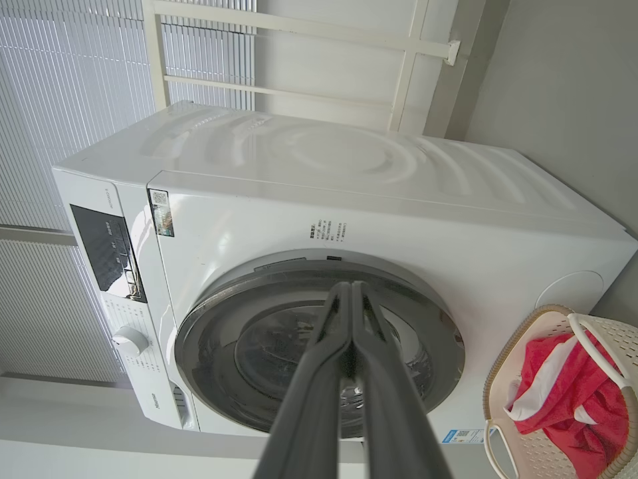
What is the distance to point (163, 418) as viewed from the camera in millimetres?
716

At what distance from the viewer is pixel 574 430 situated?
437 millimetres

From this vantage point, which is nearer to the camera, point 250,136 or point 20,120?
point 250,136

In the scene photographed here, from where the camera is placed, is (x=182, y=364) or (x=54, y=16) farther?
(x=54, y=16)

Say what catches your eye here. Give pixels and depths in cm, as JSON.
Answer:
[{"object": "washing machine", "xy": [381, 200], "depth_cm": 46.3}]

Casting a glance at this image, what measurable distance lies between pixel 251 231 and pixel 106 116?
1.309m

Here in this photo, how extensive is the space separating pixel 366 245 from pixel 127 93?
1336mm

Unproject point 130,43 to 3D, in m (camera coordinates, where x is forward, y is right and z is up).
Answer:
(1.257, -0.689, 0.713)

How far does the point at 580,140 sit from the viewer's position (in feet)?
2.051

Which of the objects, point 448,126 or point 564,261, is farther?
point 448,126

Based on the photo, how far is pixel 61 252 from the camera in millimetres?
1646

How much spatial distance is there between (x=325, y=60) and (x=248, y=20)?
0.293 meters

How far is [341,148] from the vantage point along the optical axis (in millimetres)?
644

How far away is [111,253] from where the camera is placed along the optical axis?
0.486 meters

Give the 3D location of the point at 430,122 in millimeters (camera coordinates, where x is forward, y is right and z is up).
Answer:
(1291, 433, 460)

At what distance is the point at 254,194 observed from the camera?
43.4cm

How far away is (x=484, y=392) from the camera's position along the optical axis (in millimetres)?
593

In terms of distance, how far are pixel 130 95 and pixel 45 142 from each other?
0.460 meters
